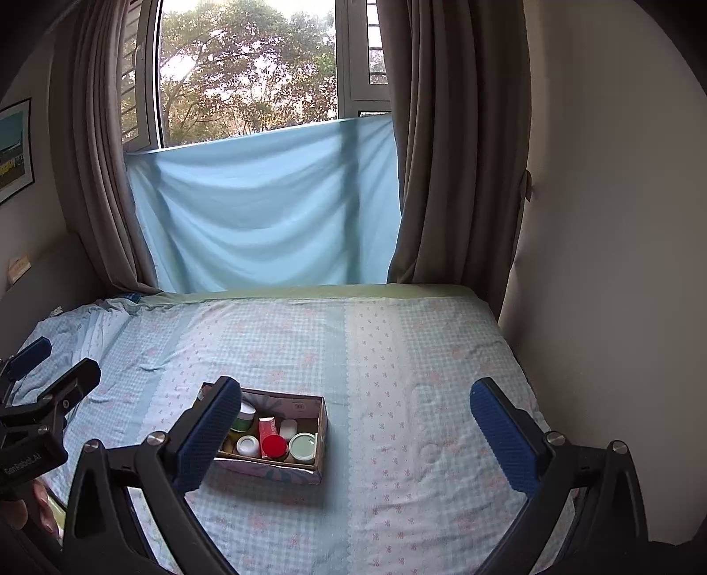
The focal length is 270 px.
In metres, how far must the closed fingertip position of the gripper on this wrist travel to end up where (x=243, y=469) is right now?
0.490

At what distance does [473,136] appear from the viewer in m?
0.661

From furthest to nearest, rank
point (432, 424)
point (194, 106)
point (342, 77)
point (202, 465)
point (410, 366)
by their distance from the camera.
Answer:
point (194, 106)
point (342, 77)
point (410, 366)
point (432, 424)
point (202, 465)

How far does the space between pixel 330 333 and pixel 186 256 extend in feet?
2.823

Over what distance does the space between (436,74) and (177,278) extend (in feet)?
4.664

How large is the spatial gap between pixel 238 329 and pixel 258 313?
9.1 cm

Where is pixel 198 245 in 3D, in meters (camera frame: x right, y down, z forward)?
(-0.712, -0.257, 1.080)

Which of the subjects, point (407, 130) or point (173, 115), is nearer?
point (407, 130)

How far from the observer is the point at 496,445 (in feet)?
0.278

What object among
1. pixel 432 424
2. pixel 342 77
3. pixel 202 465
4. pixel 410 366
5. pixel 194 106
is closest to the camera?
pixel 202 465

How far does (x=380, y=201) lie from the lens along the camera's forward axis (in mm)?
1016

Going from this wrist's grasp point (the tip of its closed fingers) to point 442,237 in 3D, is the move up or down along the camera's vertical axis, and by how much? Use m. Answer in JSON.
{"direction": "up", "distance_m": 0.253}

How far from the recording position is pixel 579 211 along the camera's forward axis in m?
0.509

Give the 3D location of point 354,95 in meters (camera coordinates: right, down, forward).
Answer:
(0.003, -0.760, 0.792)

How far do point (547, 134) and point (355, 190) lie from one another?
2.411ft

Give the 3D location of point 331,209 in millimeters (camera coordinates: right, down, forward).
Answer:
(-87, -364, 1033)

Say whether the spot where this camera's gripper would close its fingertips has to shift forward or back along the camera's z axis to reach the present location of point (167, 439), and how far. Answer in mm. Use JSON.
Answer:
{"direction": "back", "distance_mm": 65}

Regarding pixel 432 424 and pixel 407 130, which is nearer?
pixel 432 424

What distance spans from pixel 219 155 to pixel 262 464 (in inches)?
41.30

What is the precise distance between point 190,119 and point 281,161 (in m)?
0.549

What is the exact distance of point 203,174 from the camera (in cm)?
90.0

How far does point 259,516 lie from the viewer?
15.25 inches

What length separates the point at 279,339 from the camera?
0.784 meters

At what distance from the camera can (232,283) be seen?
1.192 metres

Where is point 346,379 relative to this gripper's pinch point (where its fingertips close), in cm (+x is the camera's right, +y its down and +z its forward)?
(-1.9, 15.9, 53.6)

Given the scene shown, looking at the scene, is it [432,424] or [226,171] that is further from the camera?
[226,171]

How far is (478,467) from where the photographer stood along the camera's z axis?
1.471 ft
